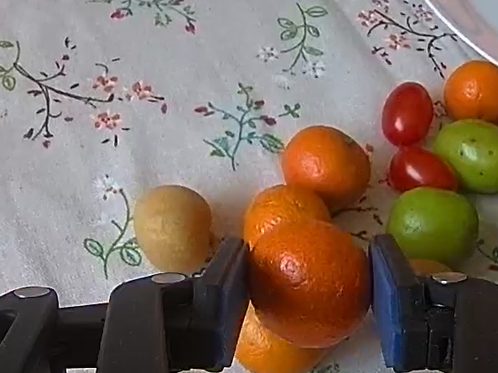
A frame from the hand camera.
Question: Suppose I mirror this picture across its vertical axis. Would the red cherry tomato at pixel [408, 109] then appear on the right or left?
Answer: Left

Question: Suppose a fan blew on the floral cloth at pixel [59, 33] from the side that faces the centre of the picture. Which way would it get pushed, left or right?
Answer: Left

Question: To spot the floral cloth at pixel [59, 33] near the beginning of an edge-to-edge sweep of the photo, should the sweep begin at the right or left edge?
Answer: Left

